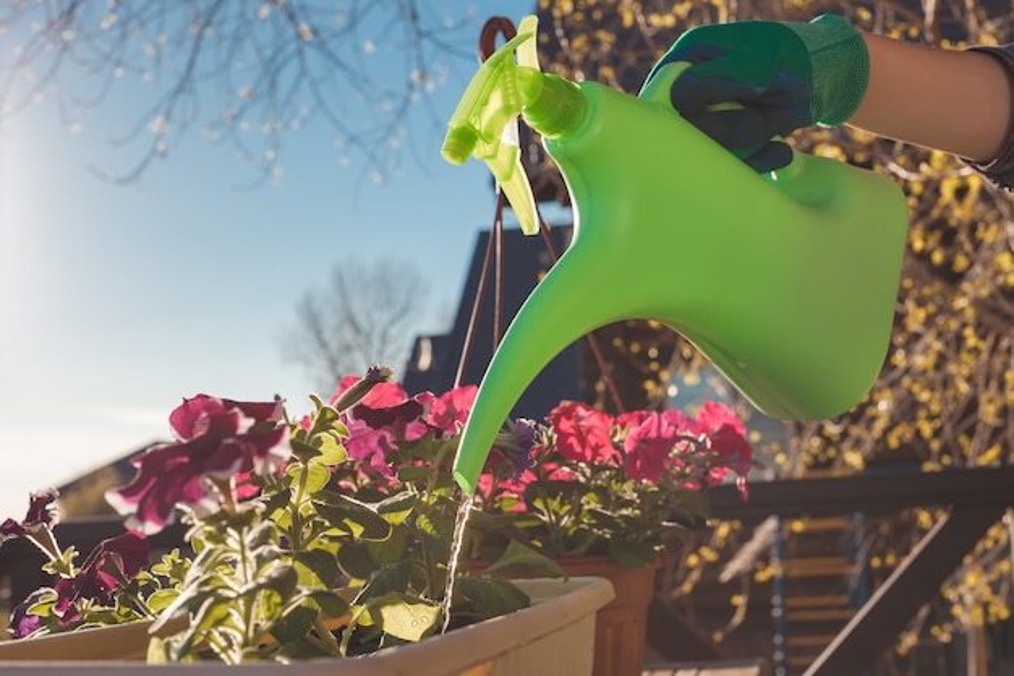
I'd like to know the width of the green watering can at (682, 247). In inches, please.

~12.5 in

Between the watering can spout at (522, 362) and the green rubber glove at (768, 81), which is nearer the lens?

the watering can spout

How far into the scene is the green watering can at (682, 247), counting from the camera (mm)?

~1065 mm

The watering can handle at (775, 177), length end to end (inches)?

~6.2 in

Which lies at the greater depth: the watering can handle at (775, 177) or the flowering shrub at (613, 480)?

the flowering shrub

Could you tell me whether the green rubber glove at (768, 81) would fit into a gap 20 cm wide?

yes

